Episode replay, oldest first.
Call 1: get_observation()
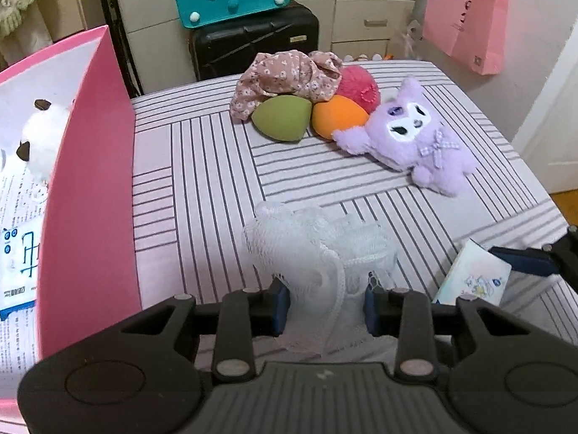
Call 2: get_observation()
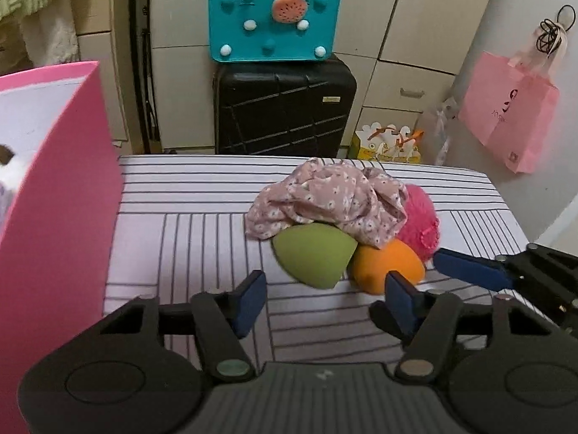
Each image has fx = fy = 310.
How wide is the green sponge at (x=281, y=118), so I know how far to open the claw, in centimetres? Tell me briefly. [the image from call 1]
About 5.1 centimetres across.

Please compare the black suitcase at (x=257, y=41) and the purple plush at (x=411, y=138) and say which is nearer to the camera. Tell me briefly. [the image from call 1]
The nearer one is the purple plush.

